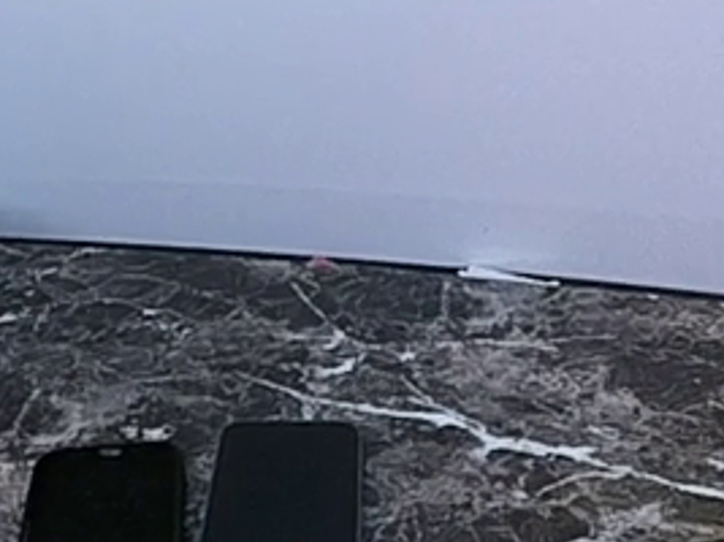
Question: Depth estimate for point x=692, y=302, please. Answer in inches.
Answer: about 21.9 inches

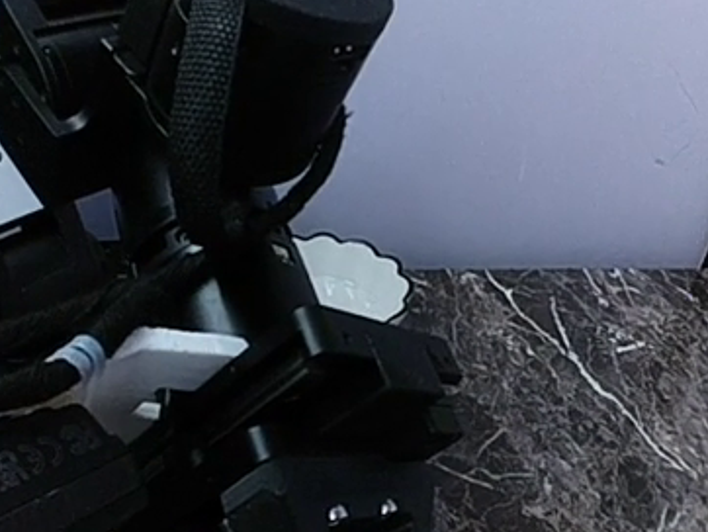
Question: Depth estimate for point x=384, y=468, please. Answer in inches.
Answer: about 6.7 inches

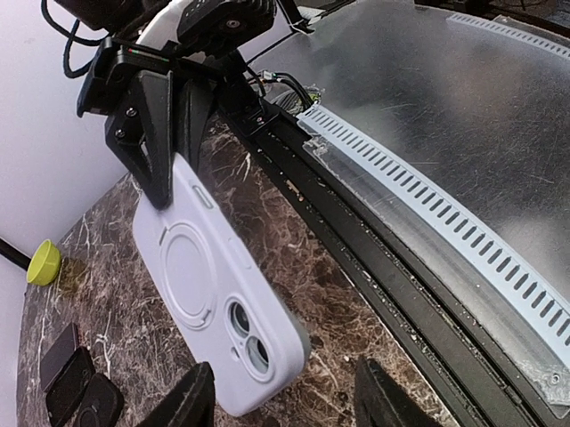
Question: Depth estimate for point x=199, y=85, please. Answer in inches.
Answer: about 7.2 inches

